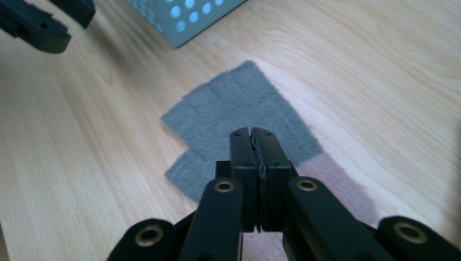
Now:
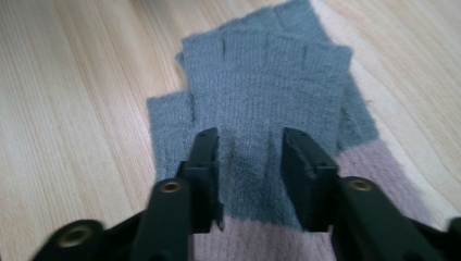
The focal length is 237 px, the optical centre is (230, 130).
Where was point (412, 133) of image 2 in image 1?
[351, 144]
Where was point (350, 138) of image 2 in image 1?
[302, 155]
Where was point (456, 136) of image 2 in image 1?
[383, 141]
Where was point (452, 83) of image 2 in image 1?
[370, 102]
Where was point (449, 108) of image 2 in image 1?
[373, 121]
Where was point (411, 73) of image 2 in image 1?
[340, 100]
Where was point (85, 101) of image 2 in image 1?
[93, 165]
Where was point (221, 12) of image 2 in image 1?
[192, 81]
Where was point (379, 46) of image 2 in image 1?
[313, 85]
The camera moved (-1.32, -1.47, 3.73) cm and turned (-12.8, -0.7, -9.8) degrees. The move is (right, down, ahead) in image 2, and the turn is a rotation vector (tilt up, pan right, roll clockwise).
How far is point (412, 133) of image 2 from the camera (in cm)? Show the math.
Same point in image 1: (351, 144)
Lens distortion: small
Corrected for the turn = (351, 144) rotated by (12.8, 0.7, 9.8) degrees = (355, 112)
Shift in x = 355 - 412 = -57 px
Pixels from centre = 355 - 230 = 125 px
Depth = (focal length · move right - pixels from centre · move ahead) / shift = (237 · (-1.32) - 125 · 3.73) / (-57) = (-312.84 - 466.25) / (-57) = -779.09 / (-57) = 13.7 cm
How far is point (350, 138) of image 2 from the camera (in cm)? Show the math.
Same point in image 1: (302, 155)
Lens distortion: small
Corrected for the turn = (302, 155) rotated by (12.8, 0.7, 9.8) degrees = (304, 114)
Shift in x = 304 - 350 = -46 px
Pixels from centre = 304 - 230 = 74 px
Depth = (focal length · move right - pixels from centre · move ahead) / shift = (237 · (-1.32) - 74 · 3.73) / (-46) = (-312.84 - 276.02) / (-46) = -588.86 / (-46) = 12.8 cm
